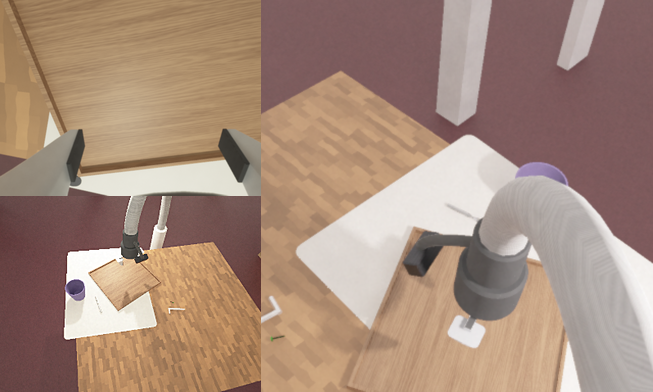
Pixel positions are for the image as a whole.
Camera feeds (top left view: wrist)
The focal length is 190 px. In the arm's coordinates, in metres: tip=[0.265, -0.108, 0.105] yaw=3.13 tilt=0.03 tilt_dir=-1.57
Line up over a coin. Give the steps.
Coin: pixel (77, 182)
Going straight down, the gripper lands at: (142, 71)
Error right in the picture ≈ -0.095 m
Error up in the picture ≈ -0.180 m
Picture right, in the arm's axes = (cos(yaw), sin(yaw)) = (cos(3.13), sin(3.13)) = (-1.000, 0.012)
Picture up, in the arm's axes = (-sin(yaw), cos(yaw)) = (-0.012, -1.000)
Move = error right * picture right + error up * picture up = -0.095 * (-1.000, 0.012) + (-0.180) * (-0.012, -1.000) = (0.097, 0.179) m
Goal = tip + move = (0.265, -0.108) + (0.097, 0.179) = (0.362, 0.071) m
Length of the move = sqrt(0.097^2 + 0.179^2) = 0.204 m
Lined up already (within 0.02 m)? 0.204 >= 0.02, so no
